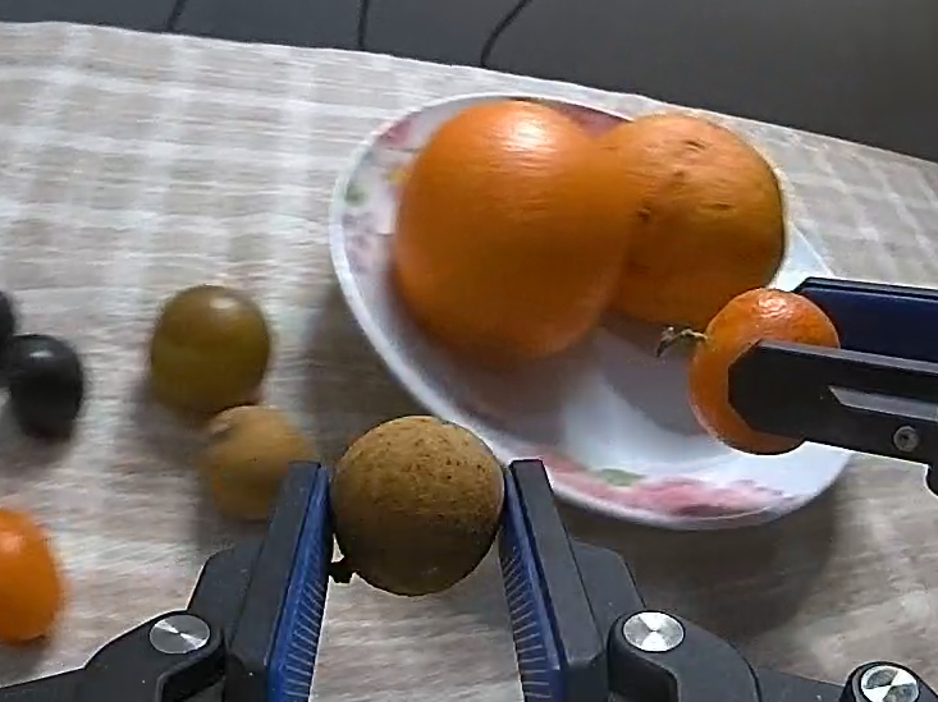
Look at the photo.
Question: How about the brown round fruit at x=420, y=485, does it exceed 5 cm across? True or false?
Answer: false

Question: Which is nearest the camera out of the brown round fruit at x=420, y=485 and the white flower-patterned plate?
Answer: the brown round fruit

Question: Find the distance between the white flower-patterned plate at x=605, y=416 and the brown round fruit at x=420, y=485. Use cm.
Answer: 13.2 cm

